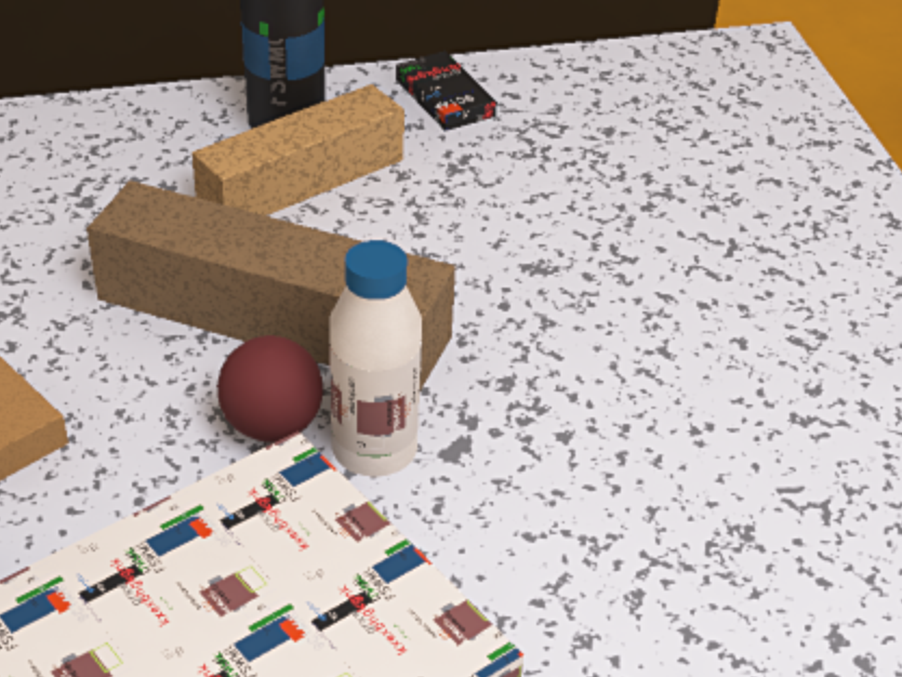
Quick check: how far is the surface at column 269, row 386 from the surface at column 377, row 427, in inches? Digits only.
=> 2.4
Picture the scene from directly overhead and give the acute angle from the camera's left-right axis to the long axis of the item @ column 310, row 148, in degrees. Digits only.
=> 37
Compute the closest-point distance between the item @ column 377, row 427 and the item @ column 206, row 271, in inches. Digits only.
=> 1.0
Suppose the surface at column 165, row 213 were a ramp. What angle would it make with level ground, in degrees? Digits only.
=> 0
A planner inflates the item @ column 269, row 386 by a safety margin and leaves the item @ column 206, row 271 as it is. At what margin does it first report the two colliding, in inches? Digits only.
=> 1.1
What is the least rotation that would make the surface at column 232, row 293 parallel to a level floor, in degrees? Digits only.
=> 90
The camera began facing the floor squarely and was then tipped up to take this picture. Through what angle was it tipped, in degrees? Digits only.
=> 49
